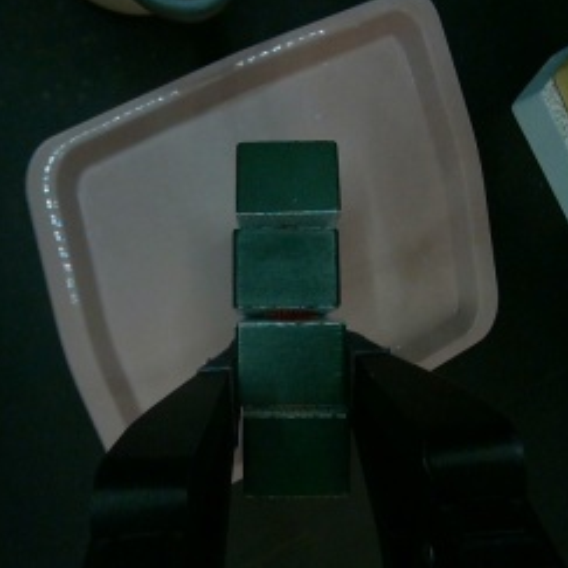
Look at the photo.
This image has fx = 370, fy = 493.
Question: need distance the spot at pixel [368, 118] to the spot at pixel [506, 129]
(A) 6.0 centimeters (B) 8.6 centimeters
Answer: B

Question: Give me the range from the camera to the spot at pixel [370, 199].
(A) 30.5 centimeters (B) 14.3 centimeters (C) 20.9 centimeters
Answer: C

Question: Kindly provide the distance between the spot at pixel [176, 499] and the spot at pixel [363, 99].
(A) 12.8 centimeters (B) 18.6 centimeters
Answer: B

